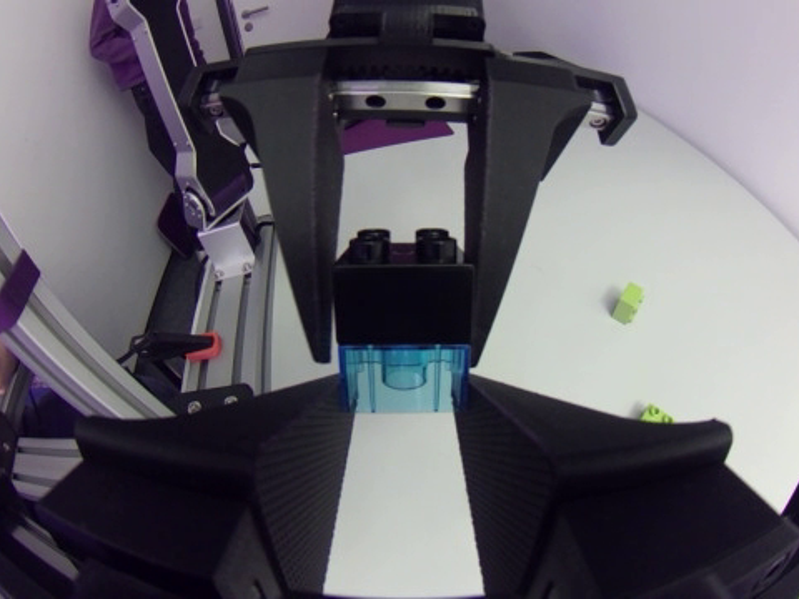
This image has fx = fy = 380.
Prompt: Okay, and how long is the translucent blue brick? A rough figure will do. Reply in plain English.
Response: Looks like 3 cm.

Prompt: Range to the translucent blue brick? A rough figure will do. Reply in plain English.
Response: 10 cm or so.

